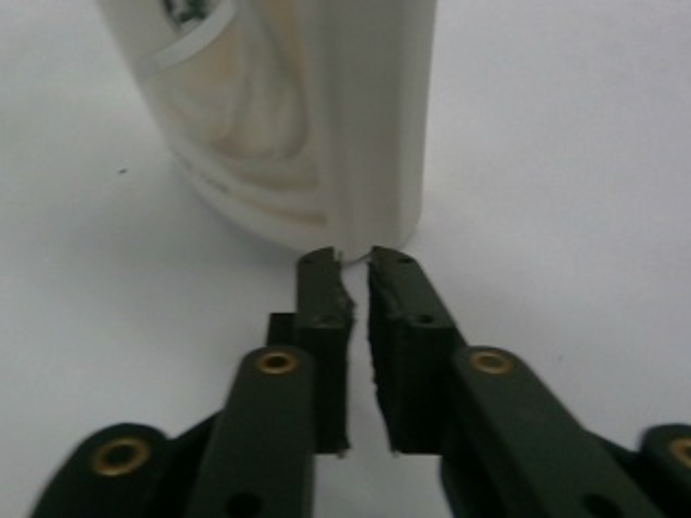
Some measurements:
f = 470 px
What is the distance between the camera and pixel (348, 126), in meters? 0.111
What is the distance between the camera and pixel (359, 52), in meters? 0.098
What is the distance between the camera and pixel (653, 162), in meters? 0.174
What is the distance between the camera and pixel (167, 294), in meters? 0.152
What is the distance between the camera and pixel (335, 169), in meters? 0.121
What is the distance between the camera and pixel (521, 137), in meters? 0.181
